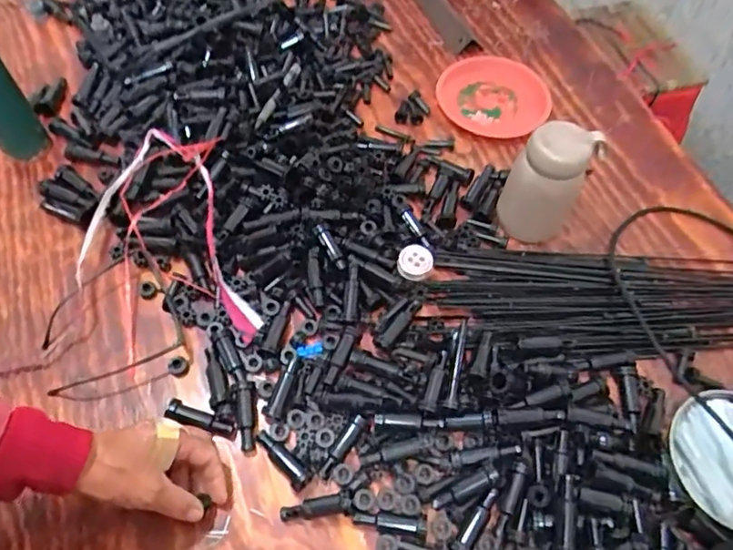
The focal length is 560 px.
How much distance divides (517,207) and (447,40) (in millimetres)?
397

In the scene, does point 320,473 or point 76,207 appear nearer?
point 320,473

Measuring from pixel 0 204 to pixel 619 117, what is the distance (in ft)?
2.815

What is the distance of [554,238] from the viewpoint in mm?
692

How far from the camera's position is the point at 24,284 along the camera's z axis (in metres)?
0.643

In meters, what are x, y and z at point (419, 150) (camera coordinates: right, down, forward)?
(0.072, -0.169, 0.762)

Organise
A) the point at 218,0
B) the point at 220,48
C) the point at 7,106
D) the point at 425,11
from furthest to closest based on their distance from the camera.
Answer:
the point at 425,11, the point at 218,0, the point at 220,48, the point at 7,106

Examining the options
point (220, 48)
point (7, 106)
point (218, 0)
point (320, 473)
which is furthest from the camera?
point (218, 0)

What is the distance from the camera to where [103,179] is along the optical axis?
2.365 ft

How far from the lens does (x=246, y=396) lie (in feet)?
1.821

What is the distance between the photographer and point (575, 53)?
3.103 feet

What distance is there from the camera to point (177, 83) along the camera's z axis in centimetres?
75.7

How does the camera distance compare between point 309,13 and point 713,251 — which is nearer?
point 713,251

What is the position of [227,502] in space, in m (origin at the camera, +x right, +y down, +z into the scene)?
(-0.130, 0.213, 0.524)

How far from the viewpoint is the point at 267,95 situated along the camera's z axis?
750 mm

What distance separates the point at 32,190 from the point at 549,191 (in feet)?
2.061

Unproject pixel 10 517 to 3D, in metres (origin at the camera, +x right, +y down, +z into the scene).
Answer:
(-0.321, 0.219, 0.504)

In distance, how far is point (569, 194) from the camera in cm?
63.0

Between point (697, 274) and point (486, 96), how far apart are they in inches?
15.14

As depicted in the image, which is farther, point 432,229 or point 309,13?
point 309,13

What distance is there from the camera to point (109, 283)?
0.639 m

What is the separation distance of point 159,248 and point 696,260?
65.0 cm

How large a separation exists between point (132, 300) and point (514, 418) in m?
0.428
